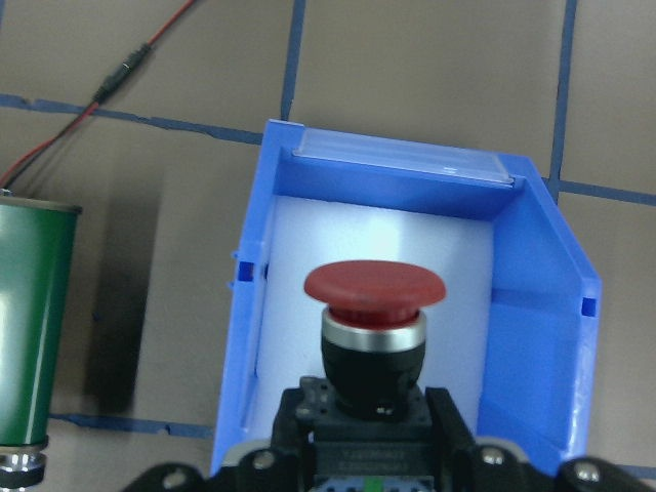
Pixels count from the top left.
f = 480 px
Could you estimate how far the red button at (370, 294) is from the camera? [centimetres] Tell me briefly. The camera sees the red button at (370, 294) at a depth of 13.1 centimetres.
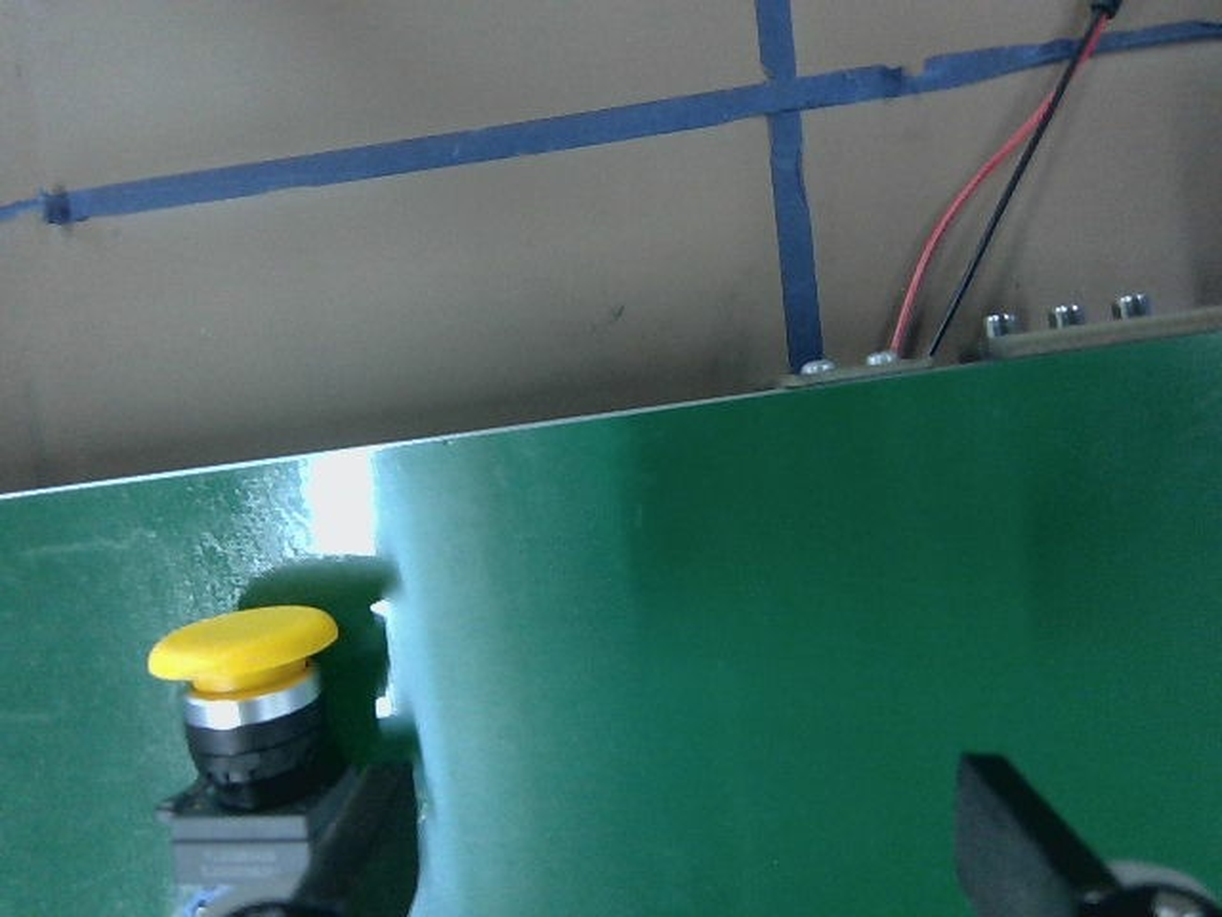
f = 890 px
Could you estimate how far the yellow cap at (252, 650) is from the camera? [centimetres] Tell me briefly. The camera sees the yellow cap at (252, 650) at a depth of 20.5 centimetres.
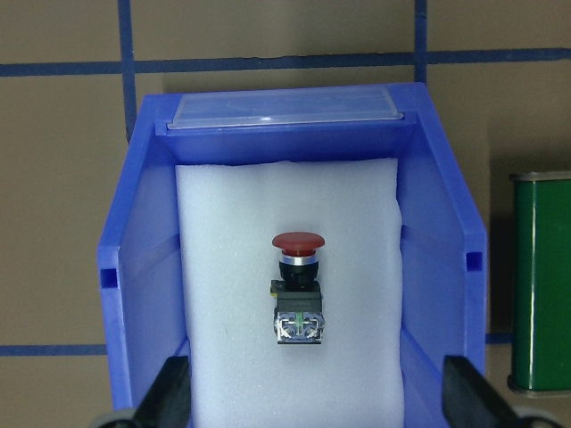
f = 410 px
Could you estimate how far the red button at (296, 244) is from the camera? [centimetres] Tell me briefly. The camera sees the red button at (296, 244) at a depth of 28.7 centimetres.
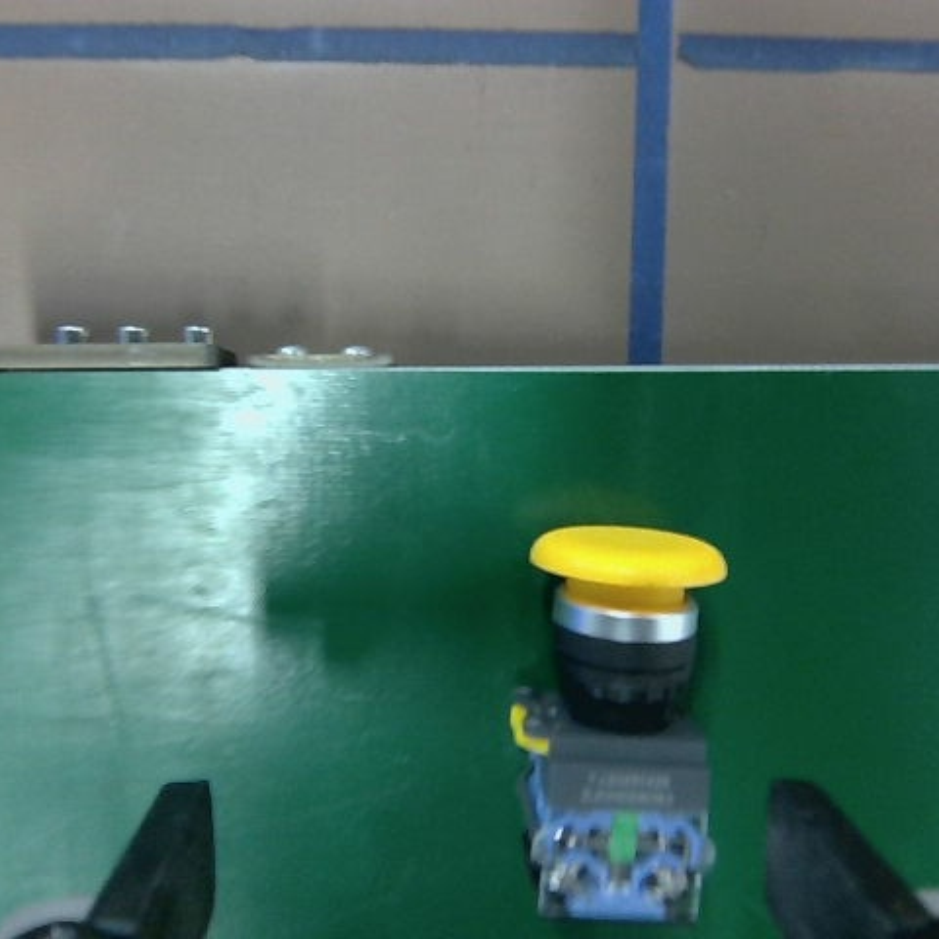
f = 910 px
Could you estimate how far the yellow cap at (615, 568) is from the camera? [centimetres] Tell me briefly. The camera sees the yellow cap at (615, 568) at a depth of 19.6 centimetres.
